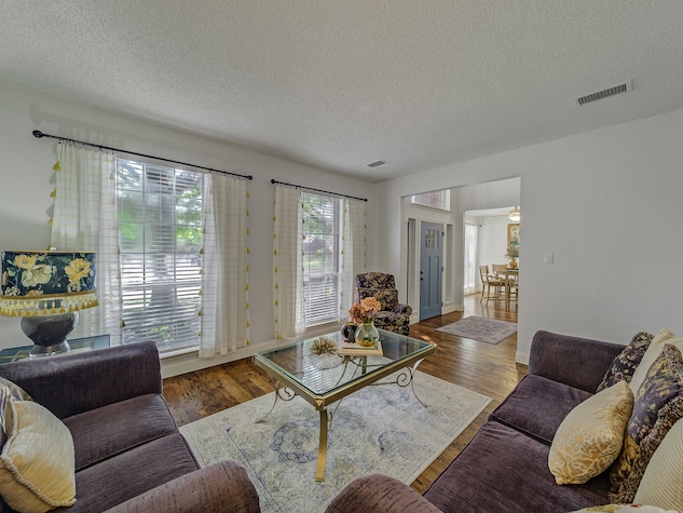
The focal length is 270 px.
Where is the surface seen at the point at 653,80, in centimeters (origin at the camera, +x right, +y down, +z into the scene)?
(225, -127, 195)

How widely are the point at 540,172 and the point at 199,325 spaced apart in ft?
13.8

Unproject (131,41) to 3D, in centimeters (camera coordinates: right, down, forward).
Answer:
(-126, -128, 163)

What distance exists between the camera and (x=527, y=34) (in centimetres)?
154

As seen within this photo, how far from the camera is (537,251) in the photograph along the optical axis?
3.12m

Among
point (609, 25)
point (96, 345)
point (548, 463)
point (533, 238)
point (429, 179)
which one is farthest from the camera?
point (429, 179)

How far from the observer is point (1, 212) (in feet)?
6.79

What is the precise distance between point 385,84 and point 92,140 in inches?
101

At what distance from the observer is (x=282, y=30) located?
1.54m

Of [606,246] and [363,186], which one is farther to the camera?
[363,186]

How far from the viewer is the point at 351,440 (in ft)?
6.08

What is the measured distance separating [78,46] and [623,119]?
14.2 ft

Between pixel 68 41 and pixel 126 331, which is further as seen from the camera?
pixel 126 331

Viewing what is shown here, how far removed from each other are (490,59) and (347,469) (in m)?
2.71

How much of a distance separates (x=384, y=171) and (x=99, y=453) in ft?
13.4

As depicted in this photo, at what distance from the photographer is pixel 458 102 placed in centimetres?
225

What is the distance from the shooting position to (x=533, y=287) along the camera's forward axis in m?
3.14

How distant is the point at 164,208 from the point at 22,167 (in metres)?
0.97

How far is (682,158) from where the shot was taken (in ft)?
7.66

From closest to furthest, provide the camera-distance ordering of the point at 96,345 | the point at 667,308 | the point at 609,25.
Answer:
the point at 609,25 → the point at 96,345 → the point at 667,308

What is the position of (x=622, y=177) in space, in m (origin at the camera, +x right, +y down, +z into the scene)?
(2.71, -0.76, 2.60)

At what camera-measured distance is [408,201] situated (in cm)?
476

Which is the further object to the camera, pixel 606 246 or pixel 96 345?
pixel 606 246
